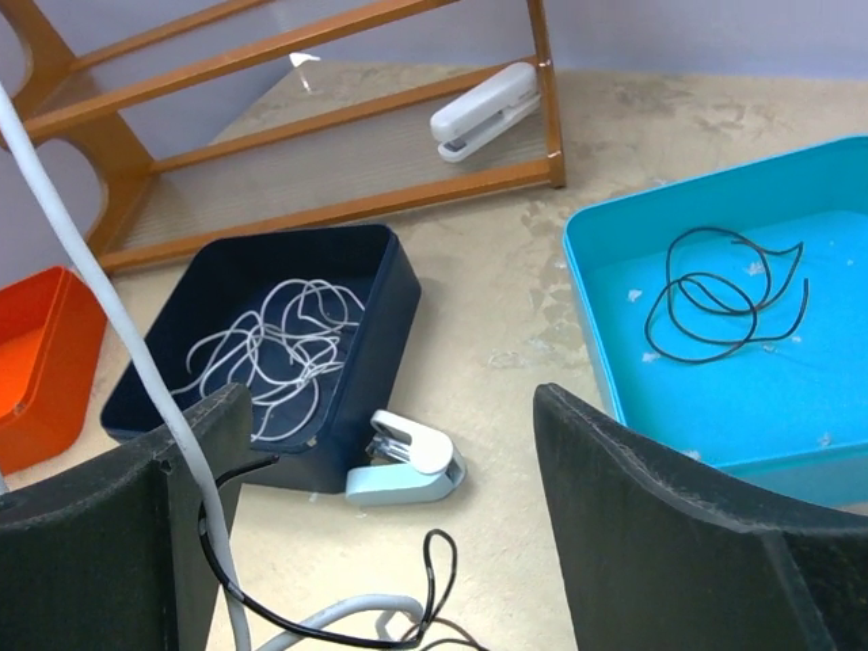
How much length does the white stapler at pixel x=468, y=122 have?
10.2 cm

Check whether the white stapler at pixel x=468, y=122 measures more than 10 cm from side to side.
no

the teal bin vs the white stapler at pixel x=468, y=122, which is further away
the white stapler

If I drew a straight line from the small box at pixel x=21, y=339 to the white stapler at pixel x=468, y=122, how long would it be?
50.2 cm

